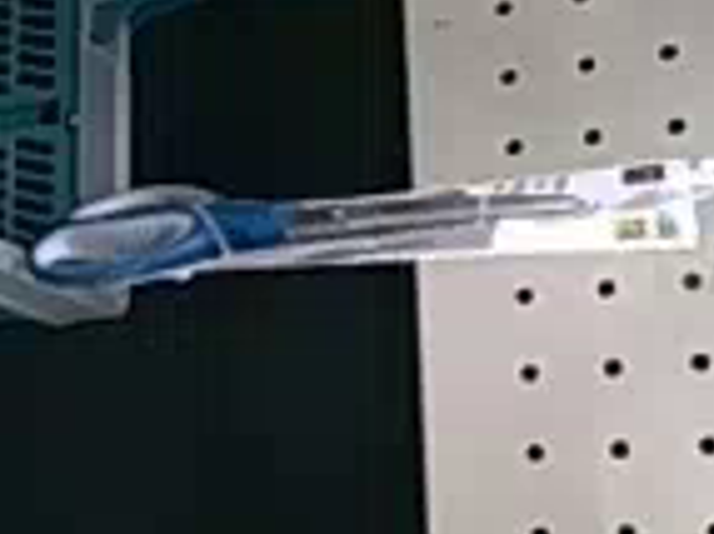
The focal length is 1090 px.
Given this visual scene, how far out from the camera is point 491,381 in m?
0.406

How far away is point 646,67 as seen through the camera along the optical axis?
1.377 ft

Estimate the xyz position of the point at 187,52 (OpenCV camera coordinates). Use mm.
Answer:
(-81, -101, 510)

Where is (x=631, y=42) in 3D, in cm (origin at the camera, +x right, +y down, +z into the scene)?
(10.1, -8.4, 42.3)

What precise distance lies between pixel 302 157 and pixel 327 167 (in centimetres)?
1.3

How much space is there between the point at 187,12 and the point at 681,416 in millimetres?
289

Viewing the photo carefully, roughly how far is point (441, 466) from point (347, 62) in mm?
186

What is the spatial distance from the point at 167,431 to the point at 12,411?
0.085m

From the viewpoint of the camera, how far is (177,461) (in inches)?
18.84

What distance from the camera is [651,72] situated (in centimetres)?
41.8

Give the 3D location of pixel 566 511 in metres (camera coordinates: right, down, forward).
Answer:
(0.072, 0.086, 0.389)

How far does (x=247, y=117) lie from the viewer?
49.4 centimetres

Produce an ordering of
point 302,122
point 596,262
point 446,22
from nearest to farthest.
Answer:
point 596,262 → point 446,22 → point 302,122

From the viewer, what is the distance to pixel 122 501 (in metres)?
0.482

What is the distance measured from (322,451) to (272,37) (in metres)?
0.188

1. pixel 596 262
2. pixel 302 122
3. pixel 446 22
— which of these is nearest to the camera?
pixel 596 262

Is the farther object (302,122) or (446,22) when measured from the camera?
(302,122)

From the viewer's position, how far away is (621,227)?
30.9cm

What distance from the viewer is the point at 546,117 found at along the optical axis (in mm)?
425

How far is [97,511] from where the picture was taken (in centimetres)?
48.5

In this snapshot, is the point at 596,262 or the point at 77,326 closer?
the point at 596,262

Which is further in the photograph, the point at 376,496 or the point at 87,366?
the point at 87,366

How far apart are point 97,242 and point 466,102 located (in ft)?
0.532
